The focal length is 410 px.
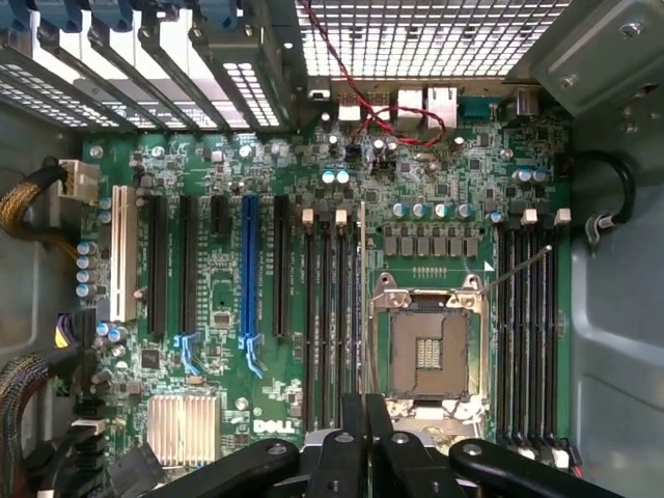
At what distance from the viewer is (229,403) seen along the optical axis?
0.268 meters

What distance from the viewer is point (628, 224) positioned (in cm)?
21.6

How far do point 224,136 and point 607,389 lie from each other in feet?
0.912

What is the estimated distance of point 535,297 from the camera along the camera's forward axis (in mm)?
258

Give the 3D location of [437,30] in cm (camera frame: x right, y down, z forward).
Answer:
(4.7, -9.9, 18.0)

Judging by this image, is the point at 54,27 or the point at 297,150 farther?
the point at 297,150

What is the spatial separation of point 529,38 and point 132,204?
0.242 meters

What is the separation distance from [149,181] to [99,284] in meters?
0.077

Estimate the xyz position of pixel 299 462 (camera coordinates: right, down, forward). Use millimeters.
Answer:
(-7, 49, 95)

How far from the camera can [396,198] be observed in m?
0.267

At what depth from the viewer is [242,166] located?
0.887 feet

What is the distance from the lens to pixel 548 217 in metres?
0.246

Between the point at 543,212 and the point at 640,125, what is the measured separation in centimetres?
7.3

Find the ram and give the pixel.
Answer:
(360, 301)

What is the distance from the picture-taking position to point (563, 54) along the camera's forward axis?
0.189 meters

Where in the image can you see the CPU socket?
(427, 348)

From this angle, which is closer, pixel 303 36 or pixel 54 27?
pixel 54 27

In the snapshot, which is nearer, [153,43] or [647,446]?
[153,43]

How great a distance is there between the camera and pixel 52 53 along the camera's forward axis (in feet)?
0.549
